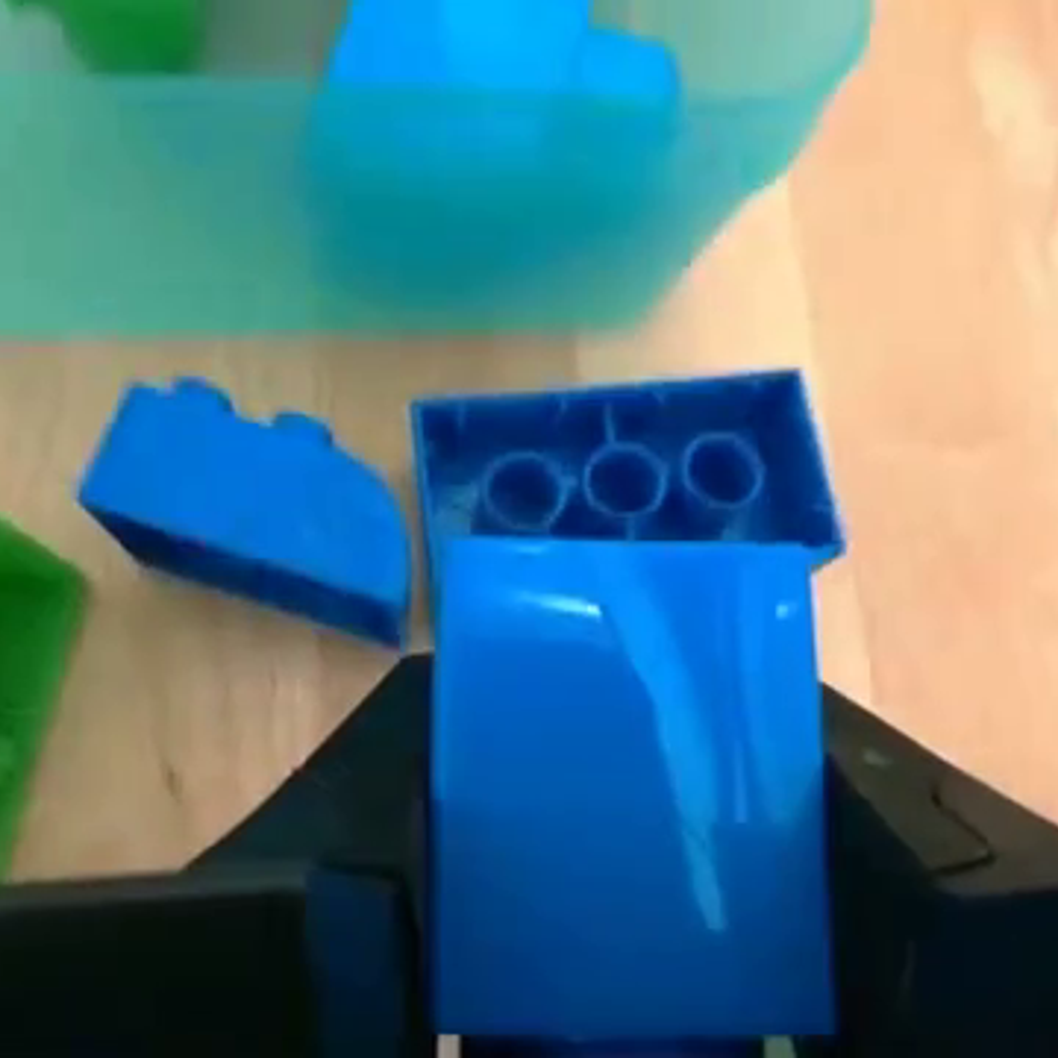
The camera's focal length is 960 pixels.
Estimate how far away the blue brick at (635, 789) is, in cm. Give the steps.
Physical size ≈ 3.2 cm
Endpoints: (430, 789), (821, 789)
Apparent size = 821 - 430 = 391 px
Depth = focal length × physical size / apparent size = 960 × 3.2 / 391 = 7.9 cm
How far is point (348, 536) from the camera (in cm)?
13.1
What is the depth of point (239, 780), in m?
0.15
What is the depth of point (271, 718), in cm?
15.2
